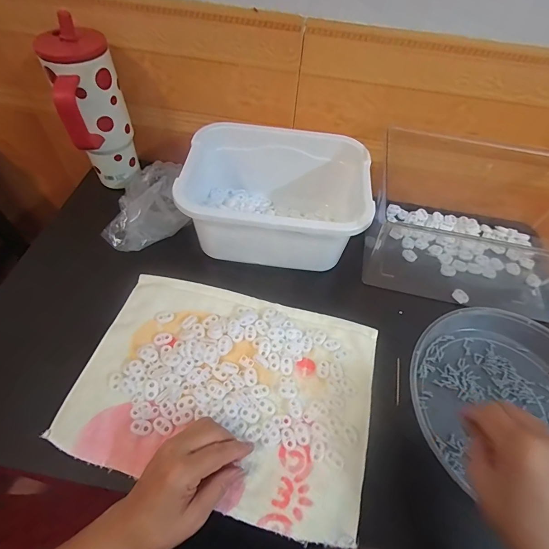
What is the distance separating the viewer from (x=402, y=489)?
54.9cm

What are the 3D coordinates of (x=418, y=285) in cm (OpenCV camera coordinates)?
(21.6, 1.7, 50.4)

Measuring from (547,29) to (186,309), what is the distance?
3.496 feet

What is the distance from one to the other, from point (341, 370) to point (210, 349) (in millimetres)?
163

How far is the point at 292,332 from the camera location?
42.9 centimetres

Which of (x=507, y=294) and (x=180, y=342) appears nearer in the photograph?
(x=180, y=342)

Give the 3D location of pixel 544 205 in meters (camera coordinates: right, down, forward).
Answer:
(0.442, -0.112, 0.553)

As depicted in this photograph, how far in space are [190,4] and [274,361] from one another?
45.3 cm

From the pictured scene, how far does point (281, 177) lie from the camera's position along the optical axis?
563mm

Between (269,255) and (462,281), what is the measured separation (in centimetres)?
29.5

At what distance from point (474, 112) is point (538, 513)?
46.3 centimetres

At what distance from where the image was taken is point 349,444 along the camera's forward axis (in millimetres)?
364

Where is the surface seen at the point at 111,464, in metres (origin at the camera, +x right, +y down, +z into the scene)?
(-0.171, 0.199, 0.349)

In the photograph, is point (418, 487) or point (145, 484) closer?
point (145, 484)

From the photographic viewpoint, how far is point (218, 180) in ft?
1.771

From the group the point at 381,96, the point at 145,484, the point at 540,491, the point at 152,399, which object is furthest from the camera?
the point at 381,96

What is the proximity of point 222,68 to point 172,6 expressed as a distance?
0.096 metres

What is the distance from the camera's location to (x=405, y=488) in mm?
547

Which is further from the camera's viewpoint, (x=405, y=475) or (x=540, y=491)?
(x=405, y=475)

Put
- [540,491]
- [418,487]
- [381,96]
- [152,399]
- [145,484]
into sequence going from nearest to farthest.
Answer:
[540,491] → [145,484] → [152,399] → [381,96] → [418,487]

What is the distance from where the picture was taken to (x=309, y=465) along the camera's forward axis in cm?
35.6

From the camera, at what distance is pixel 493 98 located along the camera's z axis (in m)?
0.447

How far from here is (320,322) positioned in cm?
45.5
